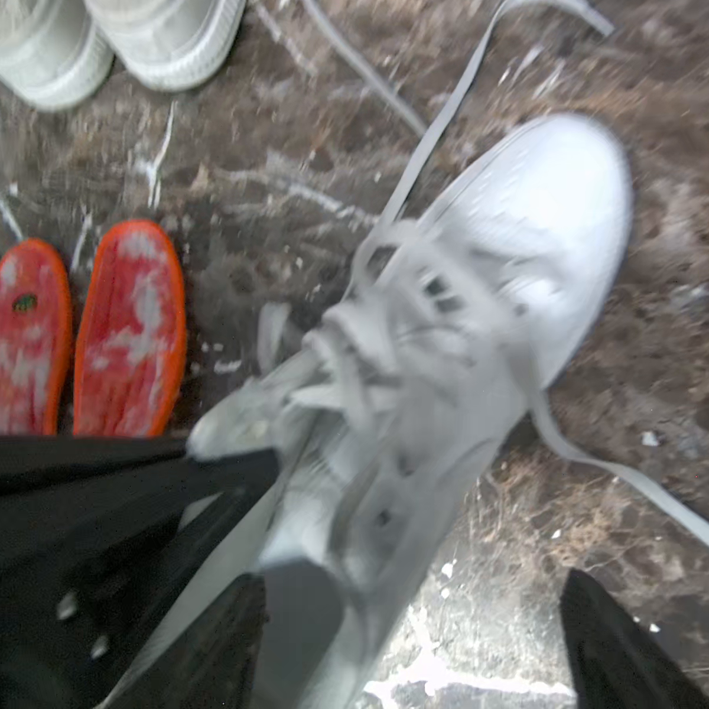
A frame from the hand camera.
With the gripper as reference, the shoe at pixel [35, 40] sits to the left.
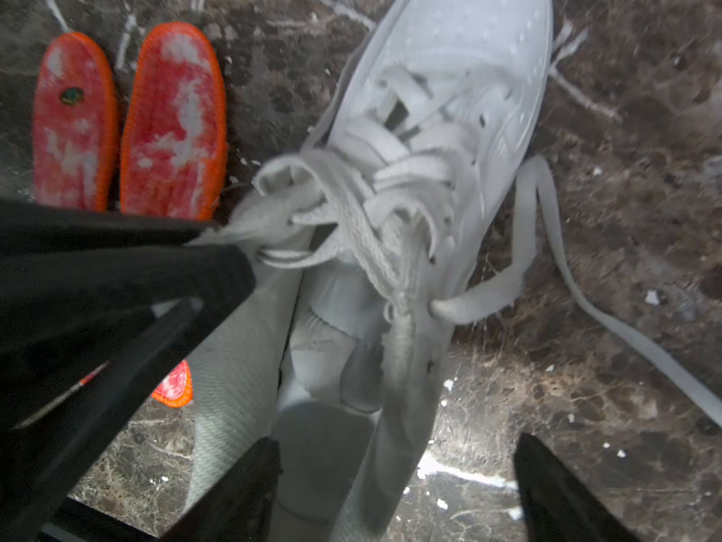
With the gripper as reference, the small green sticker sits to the left.
